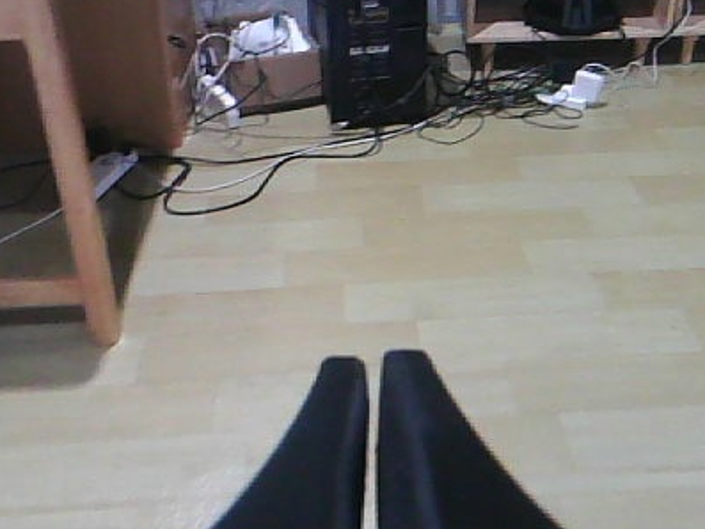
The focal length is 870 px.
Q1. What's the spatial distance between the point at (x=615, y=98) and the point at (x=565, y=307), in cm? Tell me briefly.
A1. A string stretched from the point at (x=615, y=98) to the point at (x=565, y=307) would measure 97.2 cm.

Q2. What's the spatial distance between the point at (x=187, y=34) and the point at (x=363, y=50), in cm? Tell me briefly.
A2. A string stretched from the point at (x=187, y=34) to the point at (x=363, y=50) would measure 48.8 cm.

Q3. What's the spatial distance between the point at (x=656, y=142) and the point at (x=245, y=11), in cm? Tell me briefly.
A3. A string stretched from the point at (x=656, y=142) to the point at (x=245, y=11) would measure 132.5 cm.

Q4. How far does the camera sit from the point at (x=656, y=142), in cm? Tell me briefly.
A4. The estimated depth of the point at (x=656, y=142) from the camera is 212.2 cm.

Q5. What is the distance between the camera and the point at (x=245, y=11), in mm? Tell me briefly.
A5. The point at (x=245, y=11) has a depth from the camera of 2710 mm.

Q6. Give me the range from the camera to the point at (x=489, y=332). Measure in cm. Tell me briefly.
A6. The range from the camera to the point at (x=489, y=332) is 155.4 cm.

